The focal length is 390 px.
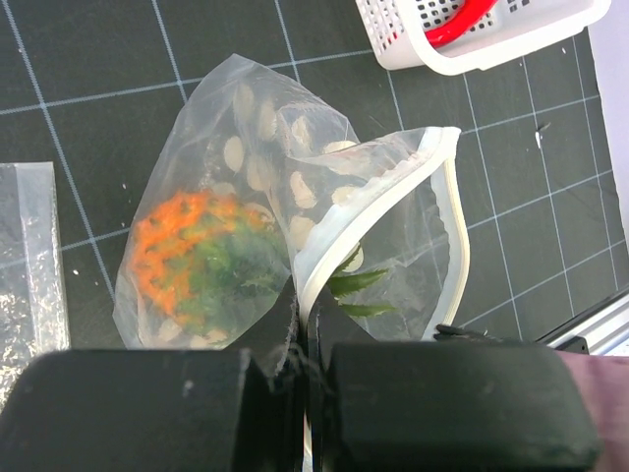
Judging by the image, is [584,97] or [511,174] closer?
[511,174]

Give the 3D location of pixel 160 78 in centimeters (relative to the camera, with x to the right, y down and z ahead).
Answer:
(-13.0, -13.4, 32.2)

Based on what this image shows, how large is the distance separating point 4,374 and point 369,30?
1.418 ft

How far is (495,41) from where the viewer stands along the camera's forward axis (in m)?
0.353

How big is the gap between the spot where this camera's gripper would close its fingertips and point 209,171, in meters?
0.210

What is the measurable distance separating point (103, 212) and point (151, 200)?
3.8 cm

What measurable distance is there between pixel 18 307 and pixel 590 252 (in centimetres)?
66.8

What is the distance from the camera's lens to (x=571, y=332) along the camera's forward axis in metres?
0.529

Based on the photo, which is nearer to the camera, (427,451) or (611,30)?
(427,451)

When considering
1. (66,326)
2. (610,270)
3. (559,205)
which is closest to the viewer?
(66,326)

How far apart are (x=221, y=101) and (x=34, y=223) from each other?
0.577 feet

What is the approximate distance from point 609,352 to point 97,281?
26.36 inches

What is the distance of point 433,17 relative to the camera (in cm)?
42.1

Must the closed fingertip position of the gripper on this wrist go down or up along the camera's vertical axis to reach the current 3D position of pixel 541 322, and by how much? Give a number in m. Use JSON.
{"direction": "down", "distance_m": 0.093}

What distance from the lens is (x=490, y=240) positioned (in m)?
0.469

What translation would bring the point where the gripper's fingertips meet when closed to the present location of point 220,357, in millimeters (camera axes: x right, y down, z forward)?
(-5, -8, -116)

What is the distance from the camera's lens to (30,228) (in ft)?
0.944

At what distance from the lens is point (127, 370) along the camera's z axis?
0.108 ft

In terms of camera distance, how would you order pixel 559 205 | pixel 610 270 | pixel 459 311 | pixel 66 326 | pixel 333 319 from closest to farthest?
pixel 333 319 → pixel 66 326 → pixel 459 311 → pixel 559 205 → pixel 610 270

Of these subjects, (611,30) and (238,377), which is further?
(611,30)

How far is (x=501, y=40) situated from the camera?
13.72 inches

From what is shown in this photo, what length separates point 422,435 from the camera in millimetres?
30

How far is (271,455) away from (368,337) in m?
0.037

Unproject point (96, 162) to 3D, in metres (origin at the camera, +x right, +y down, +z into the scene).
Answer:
(-0.174, -0.060, 0.305)

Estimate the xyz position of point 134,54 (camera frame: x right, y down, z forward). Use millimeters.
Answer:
(-149, -151, 314)

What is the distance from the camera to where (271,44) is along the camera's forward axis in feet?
1.176

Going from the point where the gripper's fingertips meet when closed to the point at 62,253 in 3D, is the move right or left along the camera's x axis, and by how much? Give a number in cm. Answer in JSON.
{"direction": "left", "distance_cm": 19.3}
